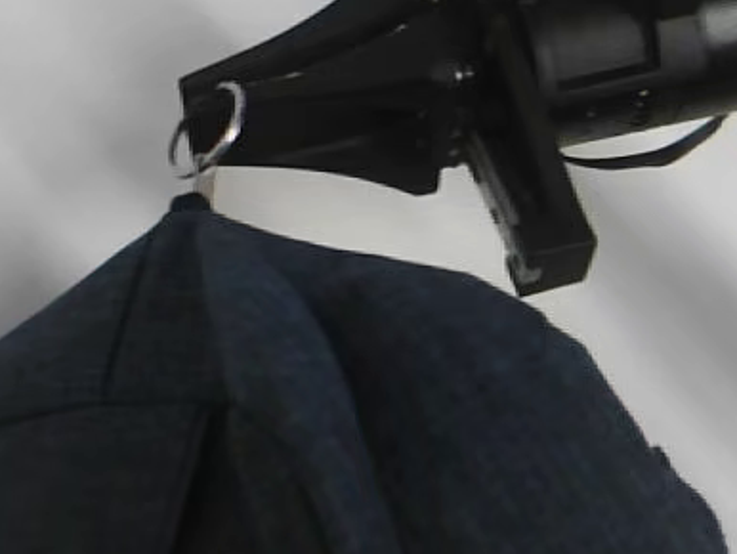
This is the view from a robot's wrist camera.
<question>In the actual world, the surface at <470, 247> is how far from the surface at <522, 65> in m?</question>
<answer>approx 0.199 meters</answer>
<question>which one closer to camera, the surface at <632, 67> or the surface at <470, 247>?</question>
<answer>That would be the surface at <632, 67>.</answer>
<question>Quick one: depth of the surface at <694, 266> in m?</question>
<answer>Its depth is about 0.502 meters.</answer>
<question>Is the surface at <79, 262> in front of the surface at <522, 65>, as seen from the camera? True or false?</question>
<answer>false</answer>
